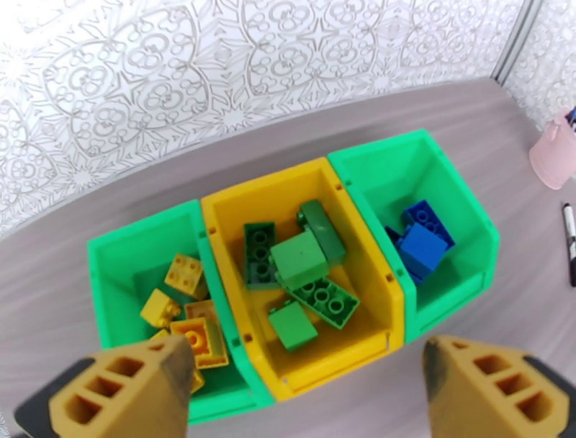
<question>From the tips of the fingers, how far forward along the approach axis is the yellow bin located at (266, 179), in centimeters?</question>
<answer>Something like 18.4 cm.</answer>
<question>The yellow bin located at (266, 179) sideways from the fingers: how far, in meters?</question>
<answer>0.031 m left.</answer>
